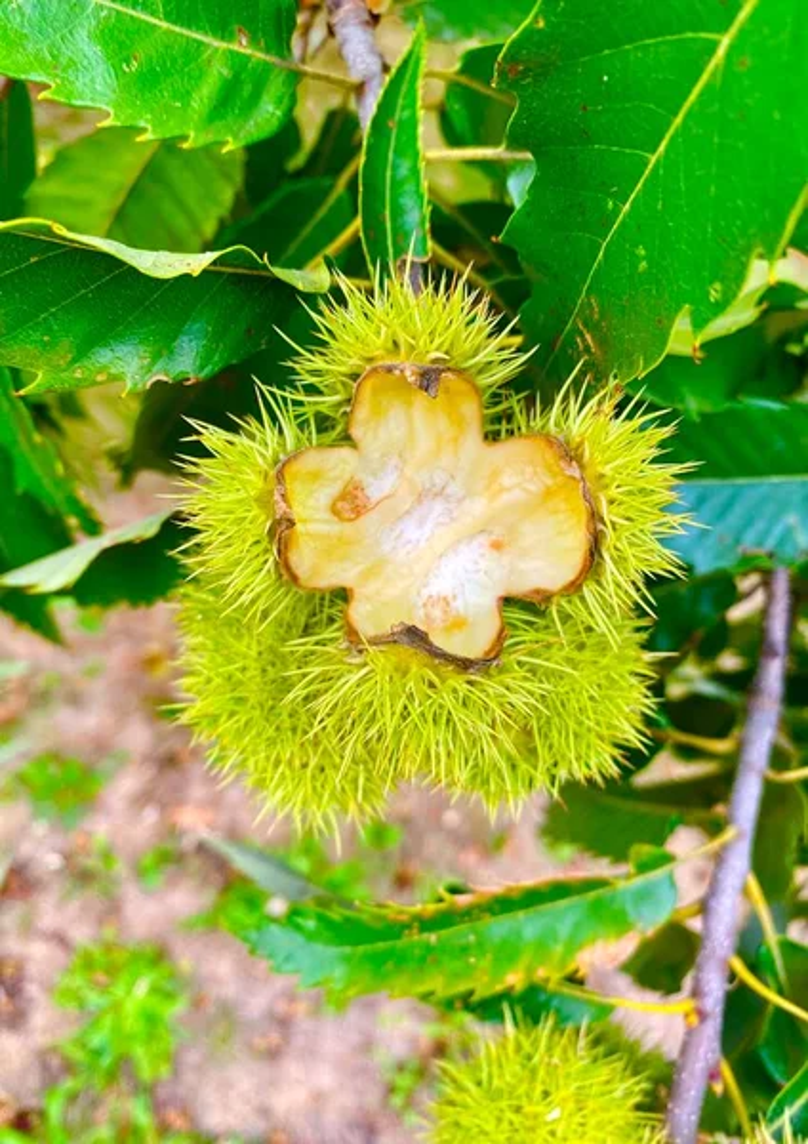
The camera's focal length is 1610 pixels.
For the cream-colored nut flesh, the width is forty-nine millimetres.
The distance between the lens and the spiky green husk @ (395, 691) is two hundred forty-one millimetres.
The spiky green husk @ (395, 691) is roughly eighty-four millimetres across.
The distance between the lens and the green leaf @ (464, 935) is two hundred eighty-one millimetres.
